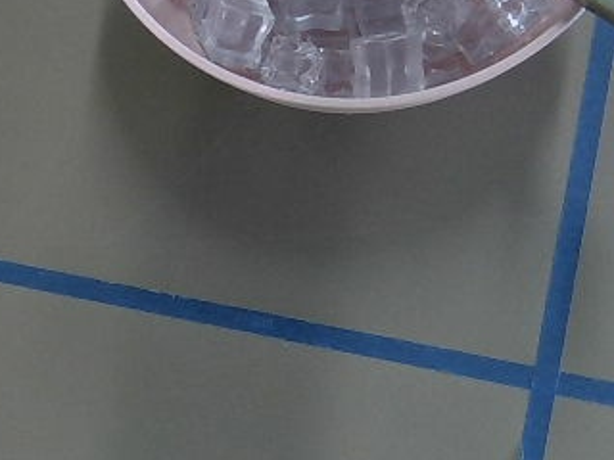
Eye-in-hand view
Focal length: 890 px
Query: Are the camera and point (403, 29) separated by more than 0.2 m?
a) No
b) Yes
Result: b)
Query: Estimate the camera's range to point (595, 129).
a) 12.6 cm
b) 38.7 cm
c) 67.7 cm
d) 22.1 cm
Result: b)
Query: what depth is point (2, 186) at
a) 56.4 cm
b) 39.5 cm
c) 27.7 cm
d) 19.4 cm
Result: b)
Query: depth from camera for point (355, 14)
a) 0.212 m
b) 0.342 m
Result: b)
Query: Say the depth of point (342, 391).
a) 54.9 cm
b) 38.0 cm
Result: b)
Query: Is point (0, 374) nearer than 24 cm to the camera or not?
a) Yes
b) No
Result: b)
